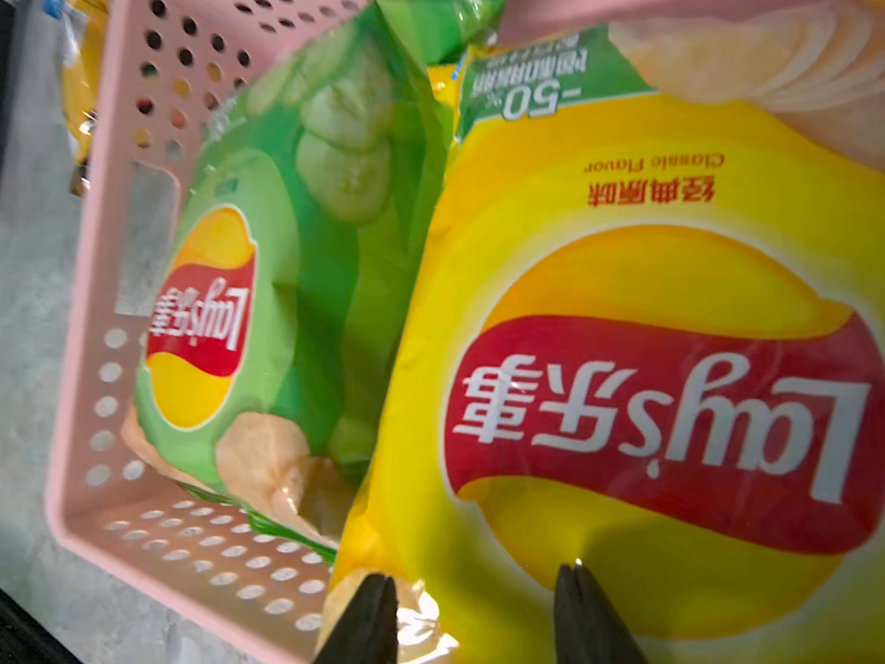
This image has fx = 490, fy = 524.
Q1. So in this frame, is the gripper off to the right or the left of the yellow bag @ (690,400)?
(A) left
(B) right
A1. A

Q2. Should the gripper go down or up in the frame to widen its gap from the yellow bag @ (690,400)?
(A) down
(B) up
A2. A

